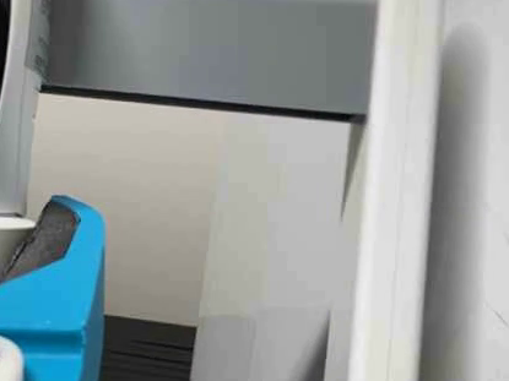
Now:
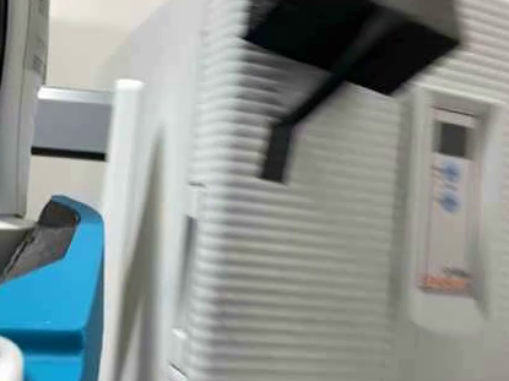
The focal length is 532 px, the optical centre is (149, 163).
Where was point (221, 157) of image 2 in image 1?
out of view
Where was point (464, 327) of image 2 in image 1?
out of view
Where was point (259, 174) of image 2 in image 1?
out of view
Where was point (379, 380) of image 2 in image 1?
out of view
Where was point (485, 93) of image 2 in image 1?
out of view
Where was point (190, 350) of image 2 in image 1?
out of view
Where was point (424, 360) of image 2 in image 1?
out of view
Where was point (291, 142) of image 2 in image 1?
out of view
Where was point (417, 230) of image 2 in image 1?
out of view
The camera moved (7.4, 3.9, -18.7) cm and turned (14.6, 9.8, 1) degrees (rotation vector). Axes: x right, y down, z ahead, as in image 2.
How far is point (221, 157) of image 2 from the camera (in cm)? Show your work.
In image 1: out of view, so can't triangulate
Depth ≈ 31.6 cm
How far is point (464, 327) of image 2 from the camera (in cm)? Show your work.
In image 1: out of view, so can't triangulate
Depth ≈ 35.4 cm
